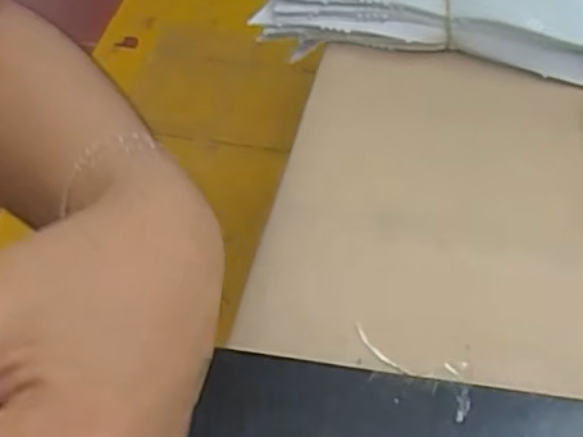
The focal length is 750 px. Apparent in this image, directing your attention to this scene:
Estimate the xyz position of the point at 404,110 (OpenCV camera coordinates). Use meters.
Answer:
(0.064, -0.059, 0.403)

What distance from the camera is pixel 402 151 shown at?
389 millimetres

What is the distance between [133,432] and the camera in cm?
17.2

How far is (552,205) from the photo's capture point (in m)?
0.361

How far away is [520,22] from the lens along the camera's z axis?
37.6 cm

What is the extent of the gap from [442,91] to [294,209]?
11.0 centimetres

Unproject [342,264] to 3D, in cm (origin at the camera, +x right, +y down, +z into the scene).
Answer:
(2.7, 2.2, 36.0)

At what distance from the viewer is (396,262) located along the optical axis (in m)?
0.358

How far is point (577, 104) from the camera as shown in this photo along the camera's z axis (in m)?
0.390

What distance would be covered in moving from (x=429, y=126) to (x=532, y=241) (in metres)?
0.088

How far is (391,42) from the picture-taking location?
1.367ft

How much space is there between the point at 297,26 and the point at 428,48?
0.250 feet

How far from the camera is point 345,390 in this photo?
0.301 m

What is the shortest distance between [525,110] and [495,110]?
0.017m

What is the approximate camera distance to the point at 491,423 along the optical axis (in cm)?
28.4

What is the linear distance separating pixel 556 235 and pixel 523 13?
120mm

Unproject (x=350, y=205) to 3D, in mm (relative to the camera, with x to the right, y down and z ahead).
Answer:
(32, -7, 378)
